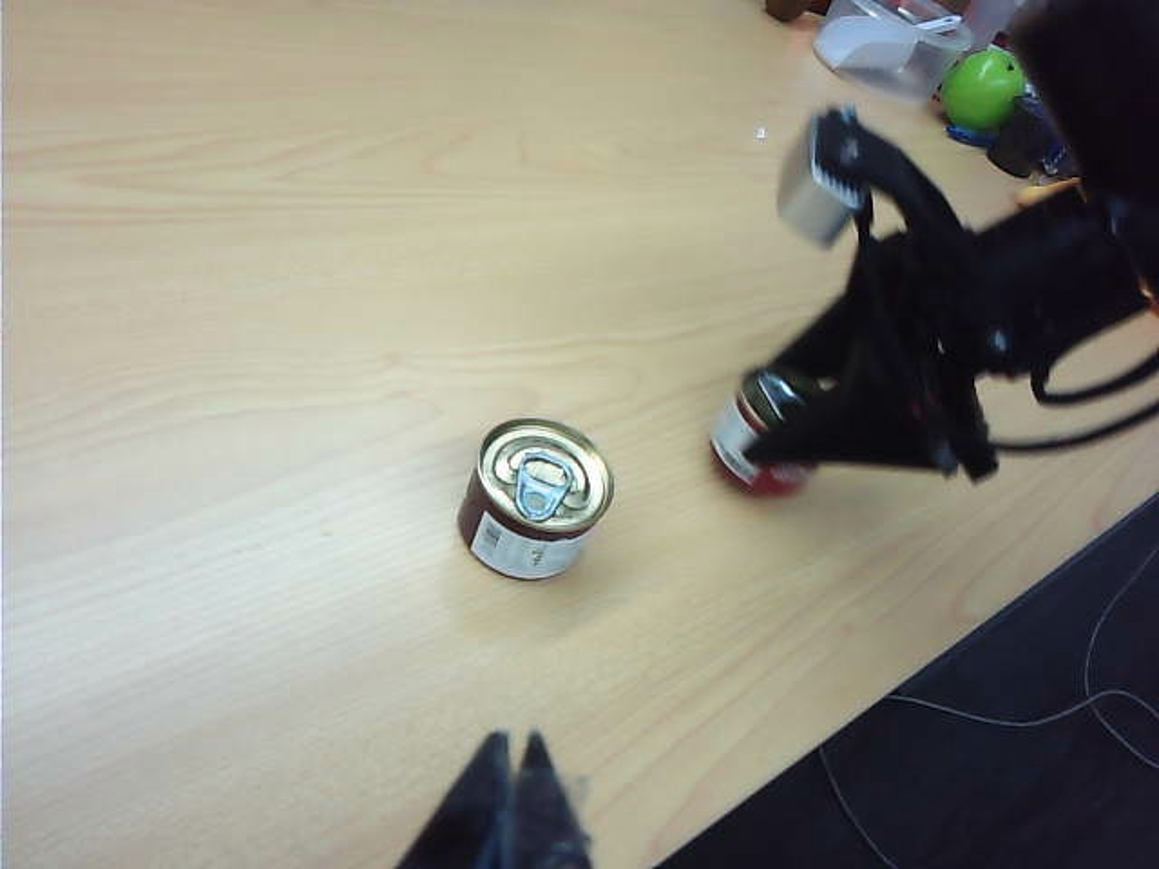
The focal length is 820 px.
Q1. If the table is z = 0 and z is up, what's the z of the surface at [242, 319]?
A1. Its height is 0.0 in.

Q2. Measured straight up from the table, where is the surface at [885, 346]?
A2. Its height is 4.8 in.

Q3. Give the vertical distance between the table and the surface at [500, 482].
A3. Its height is 1.6 in.

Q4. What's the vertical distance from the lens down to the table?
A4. It's 10.6 in up.

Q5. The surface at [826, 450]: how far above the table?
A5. Its height is 2.6 in.

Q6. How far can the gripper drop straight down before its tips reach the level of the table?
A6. The drop is 7.0 in.

